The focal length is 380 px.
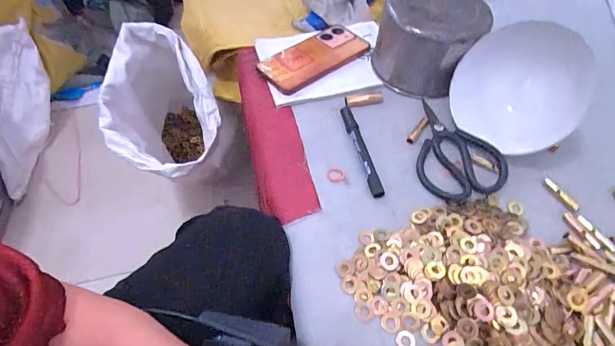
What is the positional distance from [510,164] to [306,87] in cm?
26.8

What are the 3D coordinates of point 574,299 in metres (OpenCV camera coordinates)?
(0.228, 0.108, 0.321)

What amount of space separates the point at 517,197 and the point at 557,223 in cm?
4.4

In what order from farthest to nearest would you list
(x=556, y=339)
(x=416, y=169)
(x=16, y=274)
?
(x=416, y=169) → (x=556, y=339) → (x=16, y=274)

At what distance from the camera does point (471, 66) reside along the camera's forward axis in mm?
440

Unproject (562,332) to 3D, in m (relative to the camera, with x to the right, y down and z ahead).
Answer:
(0.207, 0.129, 0.305)

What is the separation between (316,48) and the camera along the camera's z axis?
532 mm

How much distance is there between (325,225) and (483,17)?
0.979ft

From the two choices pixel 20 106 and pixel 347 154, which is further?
pixel 20 106

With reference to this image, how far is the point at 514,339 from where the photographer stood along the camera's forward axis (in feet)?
1.001

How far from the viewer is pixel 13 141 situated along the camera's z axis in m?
0.873

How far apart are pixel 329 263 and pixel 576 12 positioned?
1.784 feet

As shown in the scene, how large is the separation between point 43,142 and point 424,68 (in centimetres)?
90.1

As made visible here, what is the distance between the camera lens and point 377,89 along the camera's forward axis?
1.654 feet

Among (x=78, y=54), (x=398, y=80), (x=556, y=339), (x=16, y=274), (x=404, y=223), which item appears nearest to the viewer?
(x=16, y=274)

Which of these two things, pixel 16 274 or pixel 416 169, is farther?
pixel 416 169

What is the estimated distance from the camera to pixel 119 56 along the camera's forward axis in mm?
656

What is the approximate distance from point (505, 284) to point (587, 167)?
0.654 feet

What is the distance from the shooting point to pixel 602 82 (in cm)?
41.7

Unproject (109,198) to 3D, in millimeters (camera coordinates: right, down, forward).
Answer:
(-497, 64, 943)

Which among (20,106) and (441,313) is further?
(20,106)

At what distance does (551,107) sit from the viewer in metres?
0.428

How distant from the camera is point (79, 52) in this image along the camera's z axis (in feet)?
3.416
